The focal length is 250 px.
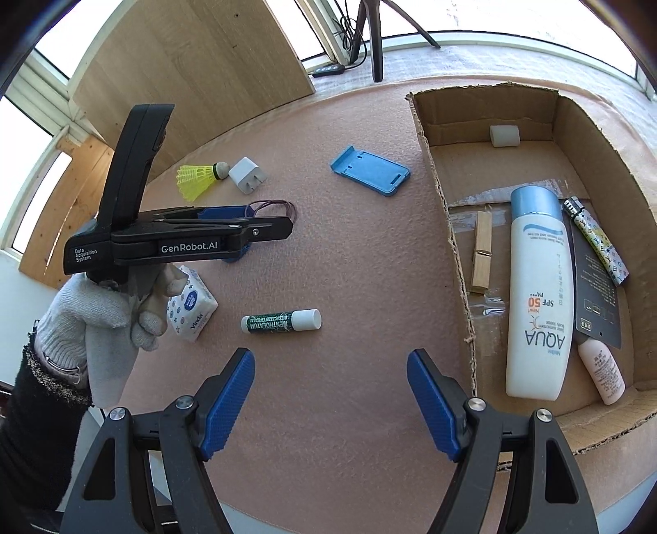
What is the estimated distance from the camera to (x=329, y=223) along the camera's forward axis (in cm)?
22.6

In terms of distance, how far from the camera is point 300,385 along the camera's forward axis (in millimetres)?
184

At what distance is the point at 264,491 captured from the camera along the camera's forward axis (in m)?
0.160

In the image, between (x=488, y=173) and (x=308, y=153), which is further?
(x=308, y=153)

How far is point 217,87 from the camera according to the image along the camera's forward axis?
0.329 meters

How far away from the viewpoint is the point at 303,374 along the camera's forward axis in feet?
0.613

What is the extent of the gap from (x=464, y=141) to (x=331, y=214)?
15.2 cm

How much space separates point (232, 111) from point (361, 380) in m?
0.503

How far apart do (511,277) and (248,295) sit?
22.1 cm

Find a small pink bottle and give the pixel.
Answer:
(602,370)

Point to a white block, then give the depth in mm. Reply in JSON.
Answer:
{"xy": [504, 136], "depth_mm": 164}

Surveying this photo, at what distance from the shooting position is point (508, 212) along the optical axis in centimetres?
15.8

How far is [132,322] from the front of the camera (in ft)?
0.464

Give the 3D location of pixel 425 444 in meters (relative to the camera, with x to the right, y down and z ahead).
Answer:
(0.063, 0.105, 0.135)

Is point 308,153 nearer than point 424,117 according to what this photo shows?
No

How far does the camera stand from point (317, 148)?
0.274 m

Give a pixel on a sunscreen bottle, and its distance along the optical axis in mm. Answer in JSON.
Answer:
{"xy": [538, 296], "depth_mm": 107}

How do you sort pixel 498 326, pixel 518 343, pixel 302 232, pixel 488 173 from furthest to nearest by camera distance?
pixel 302 232 > pixel 488 173 > pixel 498 326 > pixel 518 343

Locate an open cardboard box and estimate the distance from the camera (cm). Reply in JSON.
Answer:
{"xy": [448, 230], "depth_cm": 11.6}

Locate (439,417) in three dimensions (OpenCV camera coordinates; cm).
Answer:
(3.7, 4.5, 7.2)

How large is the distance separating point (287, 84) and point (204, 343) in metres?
0.421

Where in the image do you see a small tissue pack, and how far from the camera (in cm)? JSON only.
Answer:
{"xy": [191, 308], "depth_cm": 22.5}

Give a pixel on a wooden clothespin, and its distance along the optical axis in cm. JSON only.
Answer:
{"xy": [481, 257], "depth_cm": 14.7}
